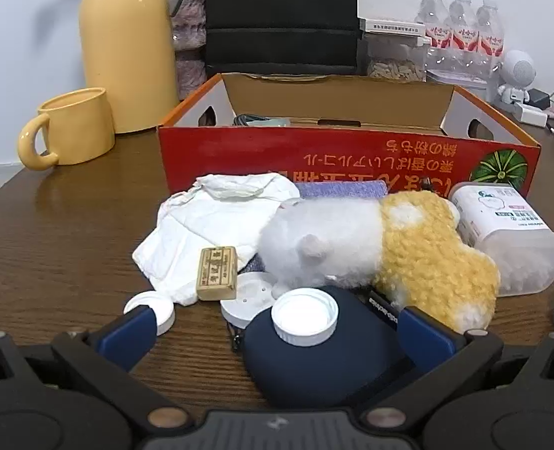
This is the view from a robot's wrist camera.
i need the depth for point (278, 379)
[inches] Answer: About 5.9 inches.
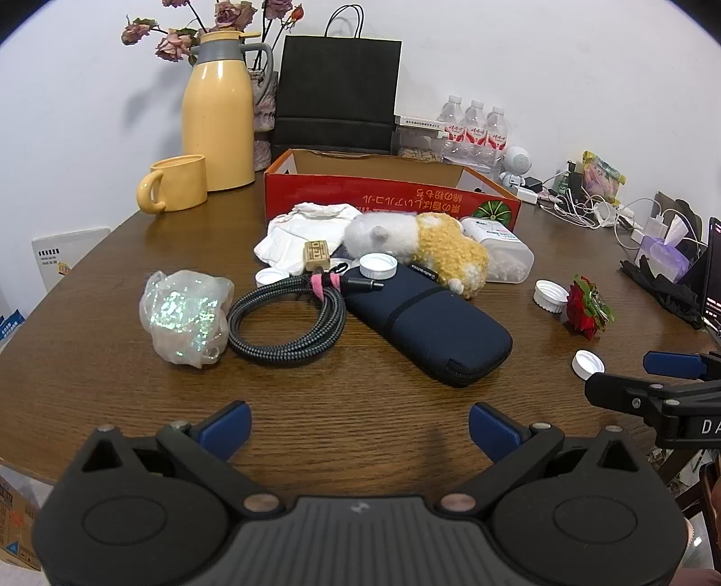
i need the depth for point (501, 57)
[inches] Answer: About 24.0 inches.
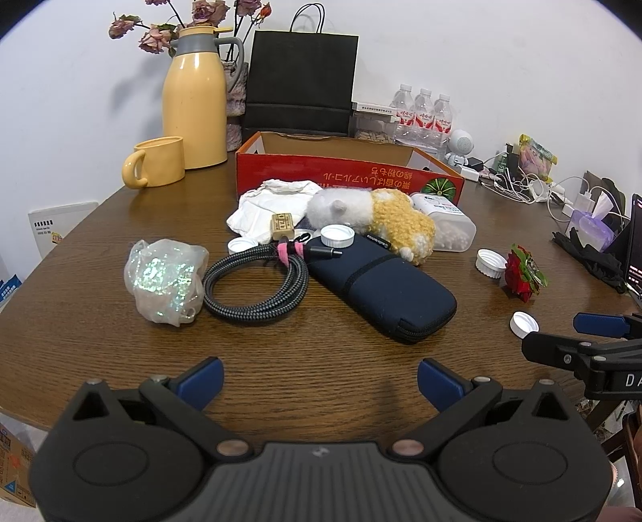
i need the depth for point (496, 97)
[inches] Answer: About 27.3 inches.
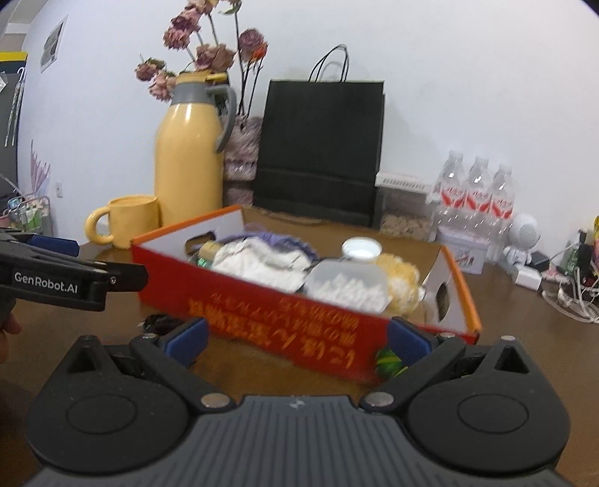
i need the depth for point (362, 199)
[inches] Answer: About 20.5 inches.
